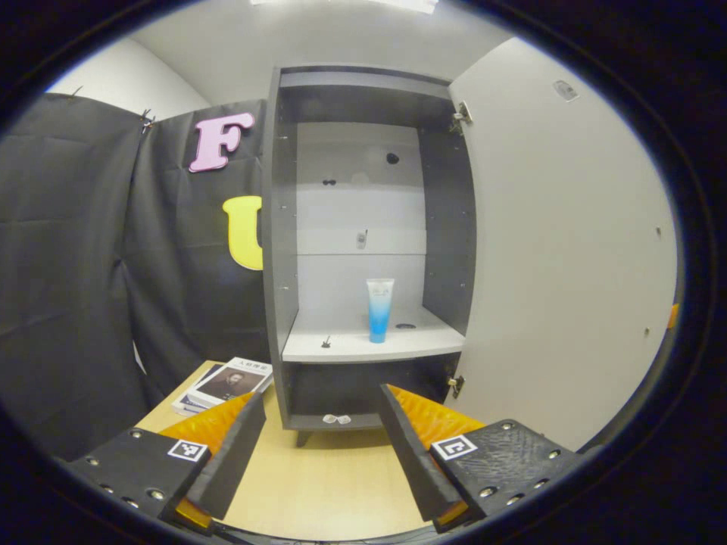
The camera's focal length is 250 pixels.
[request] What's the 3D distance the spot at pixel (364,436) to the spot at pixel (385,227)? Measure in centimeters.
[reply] The segment joining the spot at pixel (364,436) and the spot at pixel (385,227) has a length of 66.6 cm.
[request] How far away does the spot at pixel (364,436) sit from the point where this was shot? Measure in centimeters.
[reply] In this image, the depth of the spot at pixel (364,436) is roughly 51.2 cm.
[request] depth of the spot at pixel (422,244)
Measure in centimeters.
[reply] Measured from the camera, the spot at pixel (422,244) is 70.2 cm away.
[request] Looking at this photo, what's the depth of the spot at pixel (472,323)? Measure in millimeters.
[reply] Seen from the camera, the spot at pixel (472,323) lies at a depth of 420 mm.
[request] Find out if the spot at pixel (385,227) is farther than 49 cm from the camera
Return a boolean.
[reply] True
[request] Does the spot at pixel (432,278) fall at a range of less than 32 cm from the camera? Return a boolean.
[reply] False
